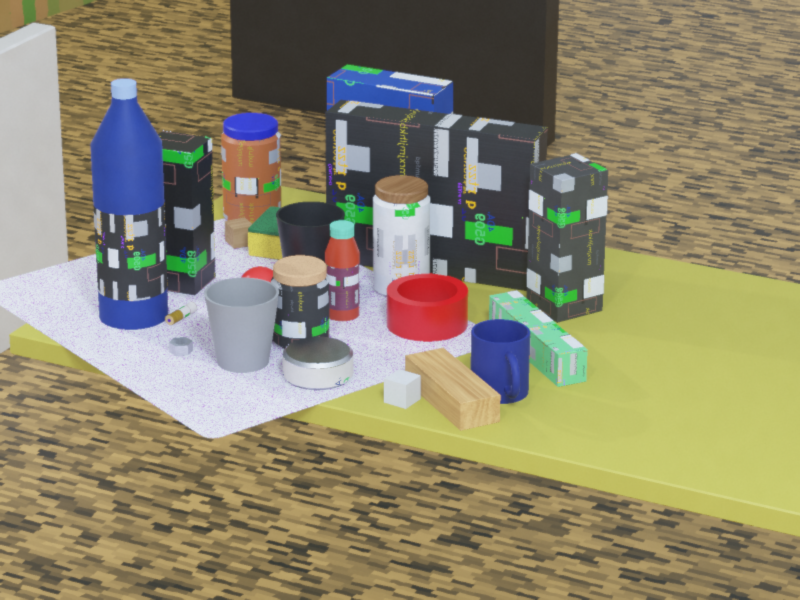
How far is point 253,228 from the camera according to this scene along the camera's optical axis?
10.736 ft

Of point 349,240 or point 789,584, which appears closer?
point 349,240

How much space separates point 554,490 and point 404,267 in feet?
3.86

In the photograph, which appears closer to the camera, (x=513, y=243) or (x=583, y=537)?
(x=513, y=243)

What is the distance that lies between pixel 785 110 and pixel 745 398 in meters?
3.20

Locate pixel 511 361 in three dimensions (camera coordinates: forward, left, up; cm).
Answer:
(284.2, -12.9, -7.1)

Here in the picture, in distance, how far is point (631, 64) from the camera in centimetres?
632.7

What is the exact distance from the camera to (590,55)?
6.39 metres

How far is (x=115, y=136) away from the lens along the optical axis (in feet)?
9.78

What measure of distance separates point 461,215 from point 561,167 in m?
0.18

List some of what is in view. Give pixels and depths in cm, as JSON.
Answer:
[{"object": "jar", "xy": [300, 299], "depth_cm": 298.2}, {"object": "battery", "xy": [181, 313], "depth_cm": 309.1}]

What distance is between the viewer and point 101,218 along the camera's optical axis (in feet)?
9.92

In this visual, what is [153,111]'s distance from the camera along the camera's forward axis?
5.98 m

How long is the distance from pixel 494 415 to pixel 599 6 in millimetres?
4083

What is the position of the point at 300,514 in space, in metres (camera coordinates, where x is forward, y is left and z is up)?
(4.142, 0.168, -0.362)

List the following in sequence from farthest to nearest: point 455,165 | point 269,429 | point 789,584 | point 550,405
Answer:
point 269,429 > point 789,584 > point 455,165 > point 550,405

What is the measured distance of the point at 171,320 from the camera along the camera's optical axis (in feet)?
10.11

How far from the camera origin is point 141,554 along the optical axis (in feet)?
13.18
